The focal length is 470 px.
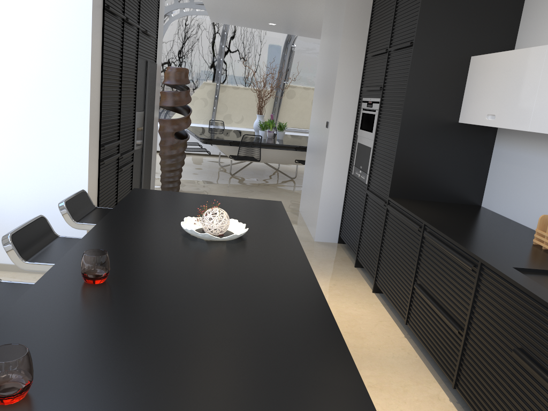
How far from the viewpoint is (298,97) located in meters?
12.1

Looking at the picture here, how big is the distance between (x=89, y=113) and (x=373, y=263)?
2.63 m

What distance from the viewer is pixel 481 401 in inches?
93.7

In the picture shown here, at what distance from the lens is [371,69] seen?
4.76 m

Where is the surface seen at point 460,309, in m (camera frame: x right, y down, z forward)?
(1.04, 0.58, 2.65)

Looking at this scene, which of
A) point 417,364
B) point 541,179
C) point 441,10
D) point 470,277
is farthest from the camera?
point 441,10

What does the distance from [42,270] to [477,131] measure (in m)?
3.34

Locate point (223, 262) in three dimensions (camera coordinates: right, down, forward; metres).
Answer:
(-0.21, 0.24, 1.99)

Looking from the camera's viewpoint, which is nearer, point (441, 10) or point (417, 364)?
point (417, 364)

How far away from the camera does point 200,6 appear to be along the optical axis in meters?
9.01

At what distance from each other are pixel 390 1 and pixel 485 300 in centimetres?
304

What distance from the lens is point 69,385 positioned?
1.09 metres

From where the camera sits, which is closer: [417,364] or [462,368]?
[462,368]

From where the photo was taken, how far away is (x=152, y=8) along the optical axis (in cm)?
534

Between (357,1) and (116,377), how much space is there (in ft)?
15.4

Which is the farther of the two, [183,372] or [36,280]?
[36,280]

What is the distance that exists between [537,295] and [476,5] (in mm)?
2547

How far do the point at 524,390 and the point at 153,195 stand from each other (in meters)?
2.29

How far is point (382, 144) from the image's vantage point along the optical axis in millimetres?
4232

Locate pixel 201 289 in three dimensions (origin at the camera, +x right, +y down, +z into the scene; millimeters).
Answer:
(-259, 301, 1694)

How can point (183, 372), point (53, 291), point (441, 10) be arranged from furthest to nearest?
1. point (441, 10)
2. point (53, 291)
3. point (183, 372)

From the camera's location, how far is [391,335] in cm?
338

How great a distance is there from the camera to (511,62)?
317 centimetres
